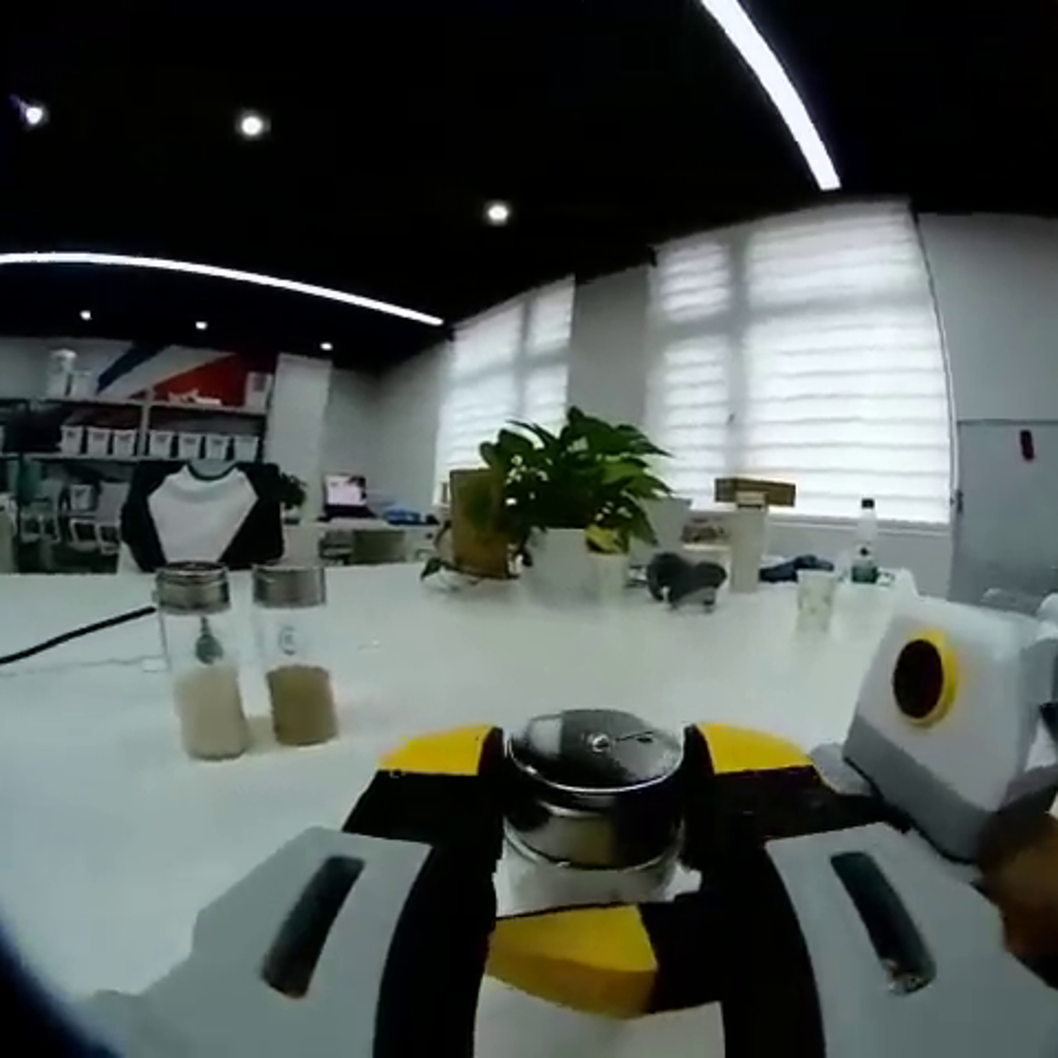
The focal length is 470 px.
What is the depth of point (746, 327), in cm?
230.8
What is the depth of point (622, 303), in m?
2.82
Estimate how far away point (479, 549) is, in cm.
102.4
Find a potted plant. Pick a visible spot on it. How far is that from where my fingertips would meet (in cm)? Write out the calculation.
Where the fingertips would meet: at (590, 703), depth ≈ 12.4 cm
Potted plant: at (576, 486), depth ≈ 84.5 cm
Ahead = object depth - fingertip depth = 84.5 - 12.4 = 72.1 cm
Right of the fingertips ≈ -3.9 cm
Down from the fingertips ≈ -12.1 cm
Distance = √(ahead² + right² + down²) = √(72.1² + (-3.9)² + (-12.1)²) = 73.2 cm
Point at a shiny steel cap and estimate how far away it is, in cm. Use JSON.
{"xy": [278, 585], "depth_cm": 23.9}
